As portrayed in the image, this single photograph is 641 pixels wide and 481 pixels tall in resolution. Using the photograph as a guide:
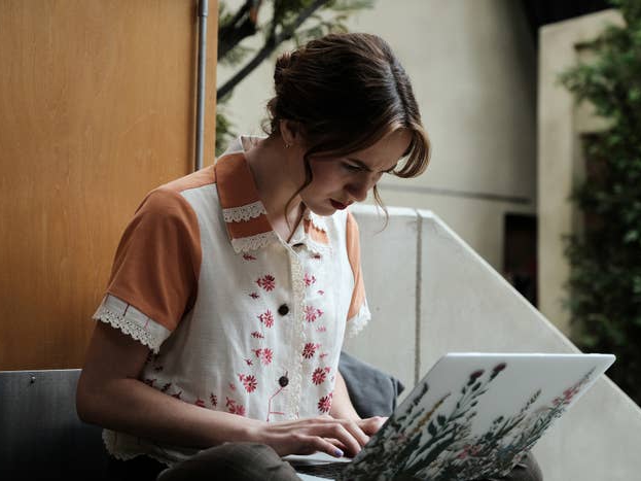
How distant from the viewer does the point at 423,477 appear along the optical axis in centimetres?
134

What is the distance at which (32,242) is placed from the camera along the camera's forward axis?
179 cm

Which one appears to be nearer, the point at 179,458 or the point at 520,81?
the point at 179,458

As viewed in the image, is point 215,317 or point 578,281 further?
point 578,281

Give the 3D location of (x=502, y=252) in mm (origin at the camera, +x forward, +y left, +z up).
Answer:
(7931, -1661, -113)

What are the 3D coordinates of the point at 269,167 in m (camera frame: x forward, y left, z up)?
(1.65, 0.10, 0.14)

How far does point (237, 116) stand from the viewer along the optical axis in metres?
5.53

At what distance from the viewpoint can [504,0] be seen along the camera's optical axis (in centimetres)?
793

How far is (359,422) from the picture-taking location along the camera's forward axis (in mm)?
1463

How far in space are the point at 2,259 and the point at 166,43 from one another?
62cm

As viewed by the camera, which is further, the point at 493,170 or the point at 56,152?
the point at 493,170

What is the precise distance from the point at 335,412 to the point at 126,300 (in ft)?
1.80

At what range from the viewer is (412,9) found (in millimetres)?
7051

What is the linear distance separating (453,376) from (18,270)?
3.23 feet

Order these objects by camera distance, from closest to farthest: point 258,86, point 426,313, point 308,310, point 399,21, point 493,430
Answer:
point 493,430
point 308,310
point 426,313
point 258,86
point 399,21

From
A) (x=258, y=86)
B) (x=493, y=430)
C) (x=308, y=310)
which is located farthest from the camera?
(x=258, y=86)

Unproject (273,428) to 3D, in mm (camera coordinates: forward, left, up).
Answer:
(1362, 74, -294)

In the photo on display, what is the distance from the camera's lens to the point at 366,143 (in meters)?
1.48

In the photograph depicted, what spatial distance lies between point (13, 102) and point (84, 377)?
65cm

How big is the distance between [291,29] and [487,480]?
2111 mm

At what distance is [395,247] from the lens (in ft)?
8.92

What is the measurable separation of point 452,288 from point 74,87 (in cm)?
142

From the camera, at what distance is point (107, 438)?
5.21ft
